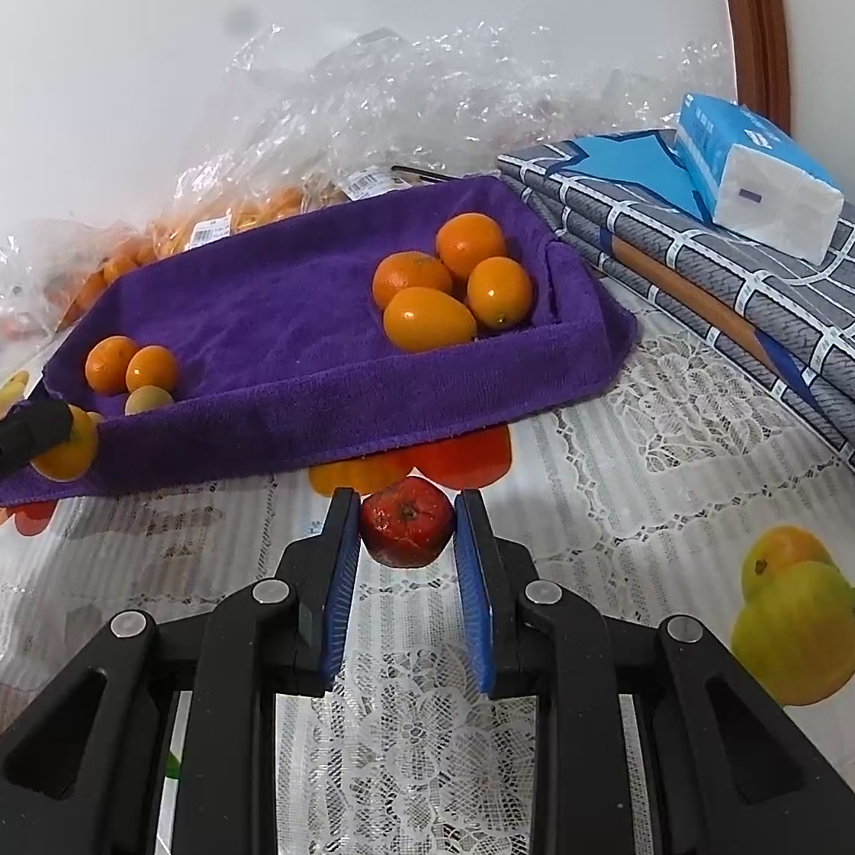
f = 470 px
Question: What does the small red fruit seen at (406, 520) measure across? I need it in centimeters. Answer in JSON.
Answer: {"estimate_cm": 2.4}

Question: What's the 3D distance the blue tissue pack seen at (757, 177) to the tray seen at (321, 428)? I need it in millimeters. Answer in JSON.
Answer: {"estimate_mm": 267}

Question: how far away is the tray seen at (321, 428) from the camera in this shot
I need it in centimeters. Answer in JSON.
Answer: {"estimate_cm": 18.1}

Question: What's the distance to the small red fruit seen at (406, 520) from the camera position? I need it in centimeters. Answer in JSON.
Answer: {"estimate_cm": 10.8}

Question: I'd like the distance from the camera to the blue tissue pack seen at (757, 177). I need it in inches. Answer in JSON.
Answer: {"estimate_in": 7.5}

